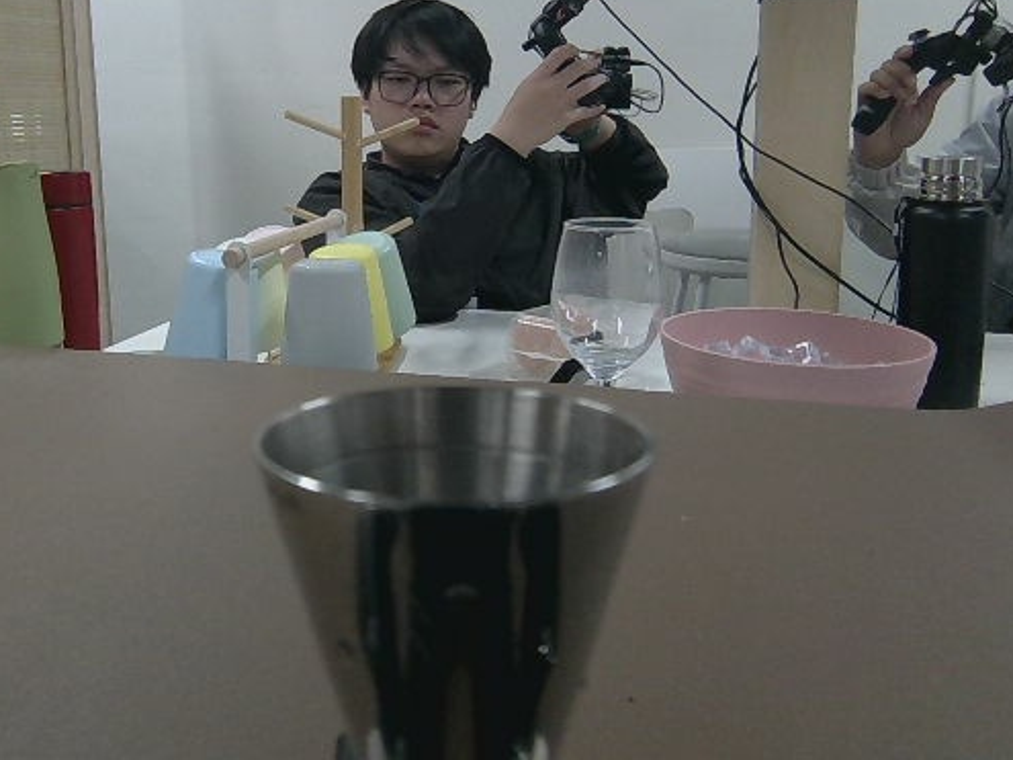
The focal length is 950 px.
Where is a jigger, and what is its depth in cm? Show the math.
Pixel: (455, 515)
Edge pixels: (295, 572), (612, 572)
Span in pixels = 612 - 295 = 317 px
Actual span: about 3.7 cm
Distance = focal length * actual span / span in pixels = 950 * 3.7 / 317 = 11.1 cm
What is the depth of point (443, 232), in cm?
118.8
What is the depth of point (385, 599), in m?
0.106
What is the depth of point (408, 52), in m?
1.340
